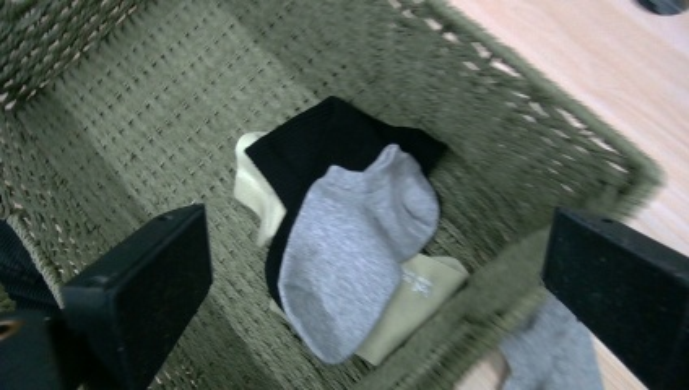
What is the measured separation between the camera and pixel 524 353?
23.3cm

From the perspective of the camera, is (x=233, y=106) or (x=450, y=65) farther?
(x=233, y=106)

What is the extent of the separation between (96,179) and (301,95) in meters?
0.188

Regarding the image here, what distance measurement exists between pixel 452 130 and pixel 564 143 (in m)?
0.088

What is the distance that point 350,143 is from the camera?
0.241m

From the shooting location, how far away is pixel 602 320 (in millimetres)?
76

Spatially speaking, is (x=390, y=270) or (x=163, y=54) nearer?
(x=390, y=270)

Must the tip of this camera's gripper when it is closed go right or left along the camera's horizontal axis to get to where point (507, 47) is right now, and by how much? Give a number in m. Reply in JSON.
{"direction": "right", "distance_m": 0.063}

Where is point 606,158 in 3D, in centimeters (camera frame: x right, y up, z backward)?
(11.0, 1.5, -14.7)

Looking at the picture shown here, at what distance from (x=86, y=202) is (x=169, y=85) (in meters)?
0.121

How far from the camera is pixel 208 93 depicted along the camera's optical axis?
11.84 inches

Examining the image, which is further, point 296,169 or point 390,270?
point 296,169

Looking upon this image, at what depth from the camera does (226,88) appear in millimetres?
299

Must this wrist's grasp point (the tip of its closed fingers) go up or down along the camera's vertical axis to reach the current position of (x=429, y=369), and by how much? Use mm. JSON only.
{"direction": "down", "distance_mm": 63}

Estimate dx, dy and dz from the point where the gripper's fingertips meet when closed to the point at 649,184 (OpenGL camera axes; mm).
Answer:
(108, 10, -22)

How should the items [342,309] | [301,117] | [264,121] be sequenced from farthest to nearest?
[264,121]
[301,117]
[342,309]

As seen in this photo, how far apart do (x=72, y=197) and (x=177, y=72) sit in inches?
5.45

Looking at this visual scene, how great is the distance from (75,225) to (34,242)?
0.054 meters

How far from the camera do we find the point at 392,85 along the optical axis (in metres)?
0.264

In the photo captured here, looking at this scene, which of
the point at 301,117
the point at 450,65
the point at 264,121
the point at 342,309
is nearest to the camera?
the point at 450,65

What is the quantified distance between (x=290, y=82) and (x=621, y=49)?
0.258 m

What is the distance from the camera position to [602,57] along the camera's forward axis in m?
0.268

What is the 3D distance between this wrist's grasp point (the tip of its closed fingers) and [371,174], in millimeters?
123

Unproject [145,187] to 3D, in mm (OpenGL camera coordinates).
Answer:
(-163, 6, -289)

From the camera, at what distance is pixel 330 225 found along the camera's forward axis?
0.720 feet

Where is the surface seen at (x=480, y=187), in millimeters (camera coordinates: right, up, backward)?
(98, 5, -255)

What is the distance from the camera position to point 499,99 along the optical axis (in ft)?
0.579
